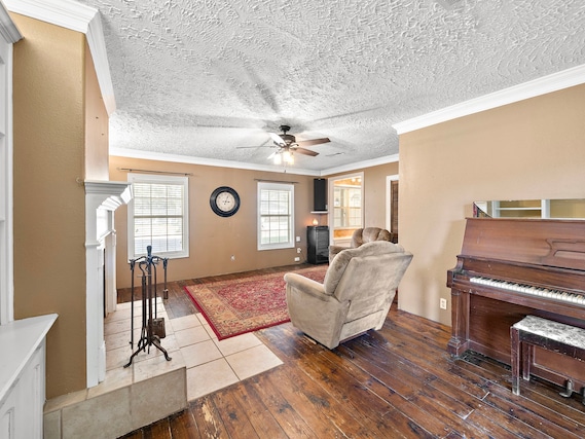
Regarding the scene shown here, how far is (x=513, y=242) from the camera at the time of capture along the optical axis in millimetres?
2121

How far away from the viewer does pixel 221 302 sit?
12.2 feet

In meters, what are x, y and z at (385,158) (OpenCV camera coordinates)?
(1.91, -1.24, 5.16)

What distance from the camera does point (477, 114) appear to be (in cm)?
260

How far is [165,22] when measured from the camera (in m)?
1.52

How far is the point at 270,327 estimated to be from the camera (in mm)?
2932

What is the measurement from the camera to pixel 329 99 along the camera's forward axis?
2540 mm

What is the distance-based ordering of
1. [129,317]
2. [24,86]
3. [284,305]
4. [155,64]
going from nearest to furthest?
[24,86], [155,64], [129,317], [284,305]

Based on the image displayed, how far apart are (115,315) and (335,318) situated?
2.22 m

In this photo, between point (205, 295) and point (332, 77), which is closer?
point (332, 77)

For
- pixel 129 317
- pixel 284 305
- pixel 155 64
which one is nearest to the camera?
pixel 155 64

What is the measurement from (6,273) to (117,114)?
231 cm

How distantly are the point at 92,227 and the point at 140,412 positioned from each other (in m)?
1.17

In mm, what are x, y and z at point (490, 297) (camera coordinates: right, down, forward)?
(1640, 645, 2060)

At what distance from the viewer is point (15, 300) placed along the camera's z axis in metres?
1.34

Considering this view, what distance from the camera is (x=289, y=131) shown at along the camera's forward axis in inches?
135

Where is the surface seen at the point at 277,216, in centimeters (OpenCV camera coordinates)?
(-37, -7, 626)

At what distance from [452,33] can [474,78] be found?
78 centimetres

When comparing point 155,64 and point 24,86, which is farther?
point 155,64

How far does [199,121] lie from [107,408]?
285 cm

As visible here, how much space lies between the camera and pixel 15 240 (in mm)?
1326

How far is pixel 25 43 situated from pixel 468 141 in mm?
3541

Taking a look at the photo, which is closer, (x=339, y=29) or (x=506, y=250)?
(x=339, y=29)
